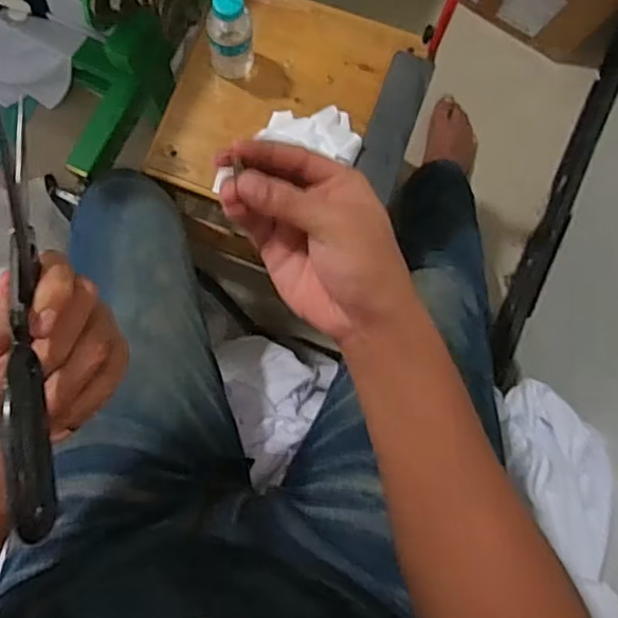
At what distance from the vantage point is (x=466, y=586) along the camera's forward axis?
1.446 ft

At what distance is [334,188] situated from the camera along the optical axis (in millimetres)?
409

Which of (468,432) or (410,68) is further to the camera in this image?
(410,68)

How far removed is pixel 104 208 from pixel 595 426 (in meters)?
0.60

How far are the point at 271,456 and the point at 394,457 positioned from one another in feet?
1.06

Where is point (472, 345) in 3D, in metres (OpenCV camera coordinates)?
(0.174, 0.030, 0.758)

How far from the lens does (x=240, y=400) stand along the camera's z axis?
32.24 inches

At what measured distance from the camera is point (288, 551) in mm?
530

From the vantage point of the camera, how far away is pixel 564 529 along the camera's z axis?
755 millimetres

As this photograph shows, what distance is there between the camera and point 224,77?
0.72 metres

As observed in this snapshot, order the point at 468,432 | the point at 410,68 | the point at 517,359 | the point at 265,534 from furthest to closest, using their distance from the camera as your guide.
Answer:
1. the point at 517,359
2. the point at 410,68
3. the point at 265,534
4. the point at 468,432

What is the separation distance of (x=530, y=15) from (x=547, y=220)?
0.40m

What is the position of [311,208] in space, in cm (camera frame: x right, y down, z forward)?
(0.0, -6.2, 37.8)

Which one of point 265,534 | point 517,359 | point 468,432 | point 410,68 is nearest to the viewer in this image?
point 468,432

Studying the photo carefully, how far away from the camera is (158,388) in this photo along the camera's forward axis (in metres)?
0.60

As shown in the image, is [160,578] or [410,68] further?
[410,68]

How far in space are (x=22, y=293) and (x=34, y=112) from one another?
1.05 m

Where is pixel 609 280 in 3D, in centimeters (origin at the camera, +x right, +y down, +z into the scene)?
(40.3, -5.2, 94.8)

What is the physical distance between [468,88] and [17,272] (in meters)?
1.25

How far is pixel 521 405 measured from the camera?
86.4cm

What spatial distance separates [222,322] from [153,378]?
50.6cm

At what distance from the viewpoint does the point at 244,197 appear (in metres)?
0.36

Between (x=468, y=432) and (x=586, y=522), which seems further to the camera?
(x=586, y=522)
